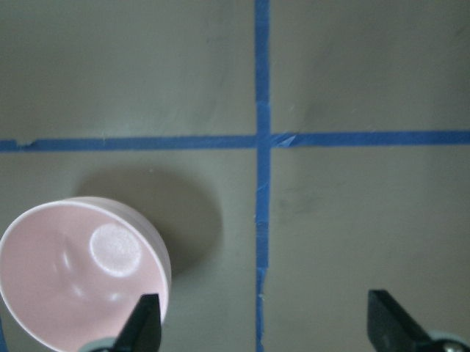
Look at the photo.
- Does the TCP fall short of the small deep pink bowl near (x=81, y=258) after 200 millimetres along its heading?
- No
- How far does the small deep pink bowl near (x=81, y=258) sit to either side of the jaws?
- 13.8 centimetres to the left
